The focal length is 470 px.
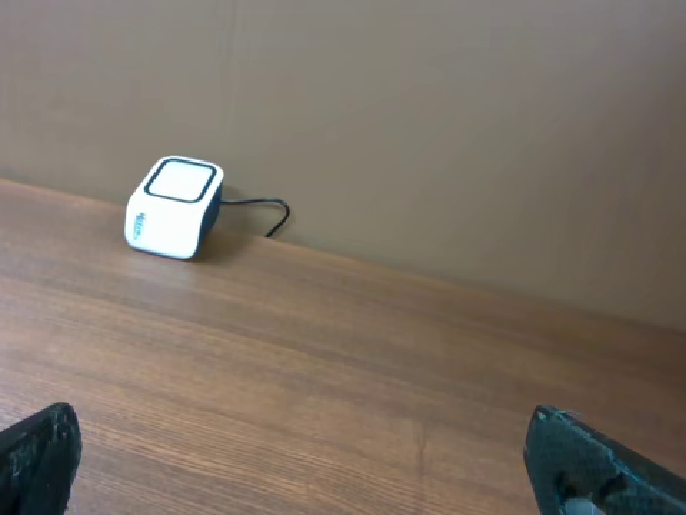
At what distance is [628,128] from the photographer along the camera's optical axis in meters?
0.572

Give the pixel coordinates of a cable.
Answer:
(280, 223)

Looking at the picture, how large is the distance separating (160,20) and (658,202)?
65.8cm

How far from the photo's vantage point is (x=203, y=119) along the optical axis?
1.978ft

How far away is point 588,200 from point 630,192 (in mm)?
49

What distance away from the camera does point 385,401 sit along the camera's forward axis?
394mm

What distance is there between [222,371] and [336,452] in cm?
11.6

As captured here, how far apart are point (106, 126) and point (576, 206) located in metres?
0.635

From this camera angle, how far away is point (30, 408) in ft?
0.985

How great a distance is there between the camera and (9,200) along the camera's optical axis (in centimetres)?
57.6

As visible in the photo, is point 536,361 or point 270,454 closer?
point 270,454

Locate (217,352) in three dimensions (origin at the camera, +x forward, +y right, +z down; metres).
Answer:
(0.400, -0.110, 0.083)

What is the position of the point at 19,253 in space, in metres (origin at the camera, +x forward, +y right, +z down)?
(0.469, -0.350, -0.004)

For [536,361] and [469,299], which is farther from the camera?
[469,299]

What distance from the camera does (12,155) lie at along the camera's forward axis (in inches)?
25.28

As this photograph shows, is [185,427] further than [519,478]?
No

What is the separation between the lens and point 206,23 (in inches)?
21.84

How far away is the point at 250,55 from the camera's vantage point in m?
0.566
